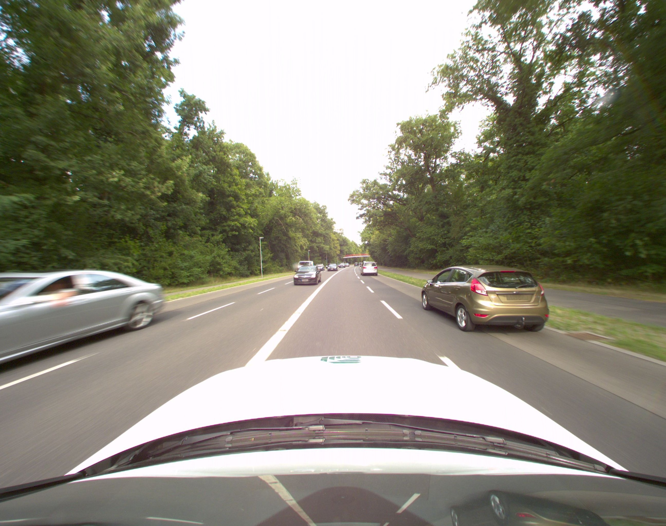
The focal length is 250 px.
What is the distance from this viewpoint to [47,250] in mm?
11879

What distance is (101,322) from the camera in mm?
5070

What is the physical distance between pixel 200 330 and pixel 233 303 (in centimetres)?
417

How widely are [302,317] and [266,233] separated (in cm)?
3740

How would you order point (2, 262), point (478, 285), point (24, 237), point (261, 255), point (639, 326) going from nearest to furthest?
1. point (478, 285)
2. point (639, 326)
3. point (2, 262)
4. point (24, 237)
5. point (261, 255)

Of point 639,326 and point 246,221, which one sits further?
point 246,221

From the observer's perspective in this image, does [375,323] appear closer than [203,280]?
Yes

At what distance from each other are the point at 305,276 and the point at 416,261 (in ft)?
83.2

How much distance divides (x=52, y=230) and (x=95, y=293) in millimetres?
11711

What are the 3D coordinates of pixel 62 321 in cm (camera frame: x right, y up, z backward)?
(-480, -103, -435)

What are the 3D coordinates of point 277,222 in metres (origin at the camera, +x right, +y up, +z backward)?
(-9.67, 6.15, -40.19)

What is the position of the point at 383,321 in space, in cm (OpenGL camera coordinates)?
(120, -155, -648)

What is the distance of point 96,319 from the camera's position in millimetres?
5000

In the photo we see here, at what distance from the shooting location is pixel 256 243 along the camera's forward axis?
128ft

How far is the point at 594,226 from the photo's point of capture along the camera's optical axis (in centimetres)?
1091

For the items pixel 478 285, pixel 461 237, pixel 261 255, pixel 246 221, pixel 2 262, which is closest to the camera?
pixel 478 285

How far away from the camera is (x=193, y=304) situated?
9809mm

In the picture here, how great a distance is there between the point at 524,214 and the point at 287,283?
63.2 ft

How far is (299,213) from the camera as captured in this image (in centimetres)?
4080

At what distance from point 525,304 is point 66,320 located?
320 inches

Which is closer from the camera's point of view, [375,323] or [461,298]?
[461,298]

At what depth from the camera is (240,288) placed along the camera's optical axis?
55.7 feet

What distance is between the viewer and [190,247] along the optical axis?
22304mm
